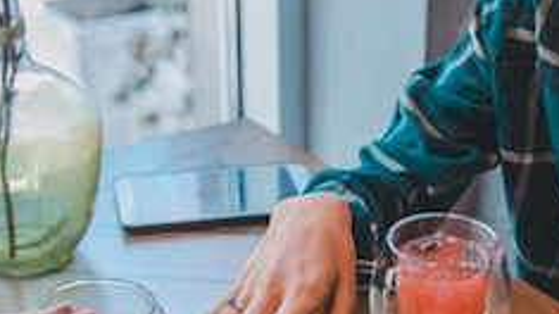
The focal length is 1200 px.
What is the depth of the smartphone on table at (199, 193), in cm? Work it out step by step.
Endpoints: (115, 204), (304, 188)
Actual span ≈ 21.3 cm
Span in the image = √((304 - 115)² + (204 - 188)²) = 190 px
Depth = focal length × actual span / span in the image = 1200 × 21.3 / 190 = 134.5 cm
